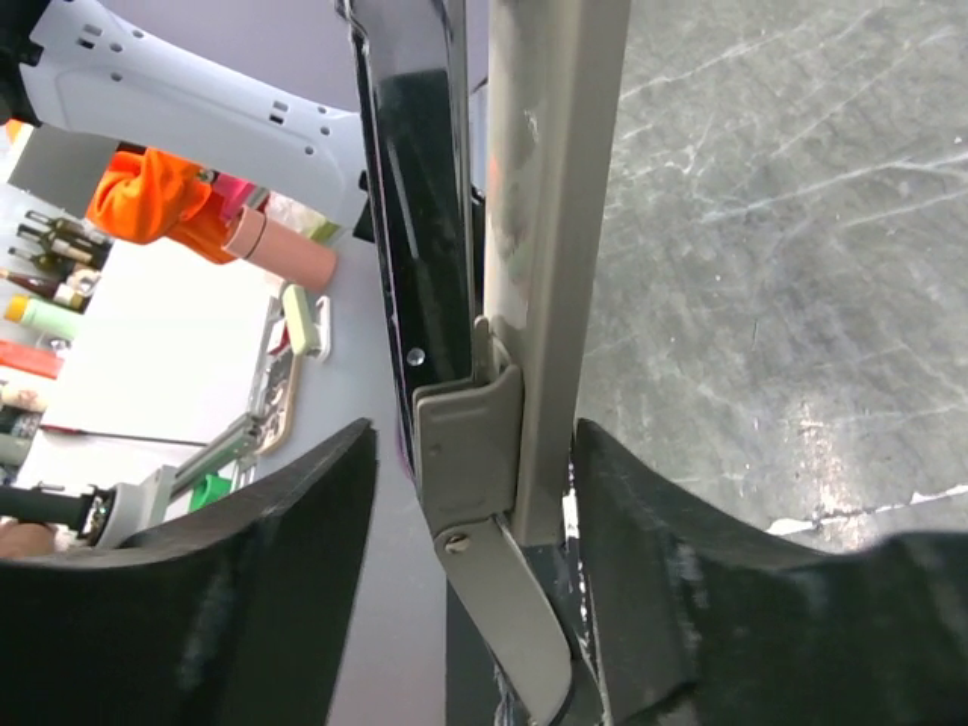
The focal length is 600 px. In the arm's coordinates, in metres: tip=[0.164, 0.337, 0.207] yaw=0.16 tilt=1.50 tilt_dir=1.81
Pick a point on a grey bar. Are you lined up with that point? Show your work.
Grey bar: at (552, 182)
Where the gripper would land if lowered vertically: (798, 573)
Error right in the image ≈ 0.067 m (as if seen from straight overhead; perspective puts the point's pixel left of the landing spot)
Error up in the image ≈ -0.001 m
Image right, in the arm's axes = (cos(yaw), sin(yaw)) = (cos(0.16), sin(0.16)) = (0.987, 0.159)
Image up, in the arm's axes = (-sin(yaw), cos(yaw)) = (-0.159, 0.987)
Move = error right · image right + error up · image up = 0.067 · (0.987, 0.159) + (-0.001) · (-0.159, 0.987) = (0.066, 0.010) m
Target = tip + move = (0.164, 0.337) + (0.066, 0.010) = (0.230, 0.347) m
Length of the move = √(0.066² + 0.010²) = 0.067 m
Lined up (within 0.02 m)? 0.067 ≥ 0.02, so no
